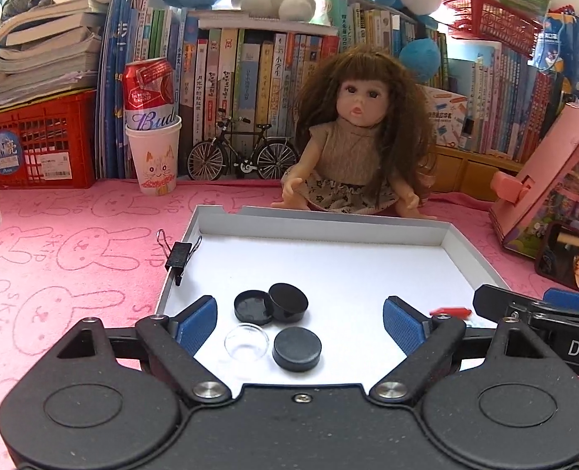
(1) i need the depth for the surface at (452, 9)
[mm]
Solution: About 451 mm
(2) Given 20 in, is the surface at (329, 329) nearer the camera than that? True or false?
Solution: True
